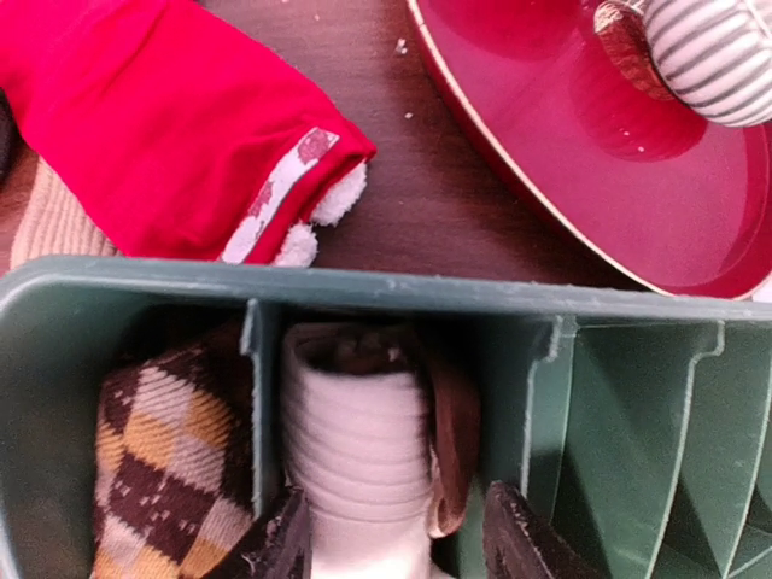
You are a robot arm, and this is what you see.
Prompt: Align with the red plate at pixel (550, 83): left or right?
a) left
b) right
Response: b) right

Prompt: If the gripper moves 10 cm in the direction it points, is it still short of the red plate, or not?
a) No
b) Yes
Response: b) Yes

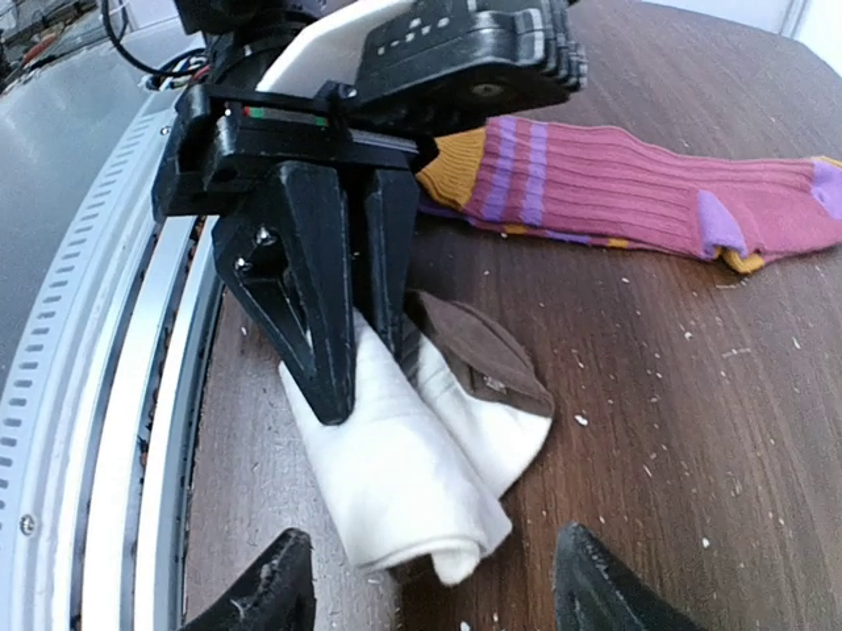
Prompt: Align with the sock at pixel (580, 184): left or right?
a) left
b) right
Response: b) right

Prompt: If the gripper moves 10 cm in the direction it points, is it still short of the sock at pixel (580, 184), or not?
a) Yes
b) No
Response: a) Yes

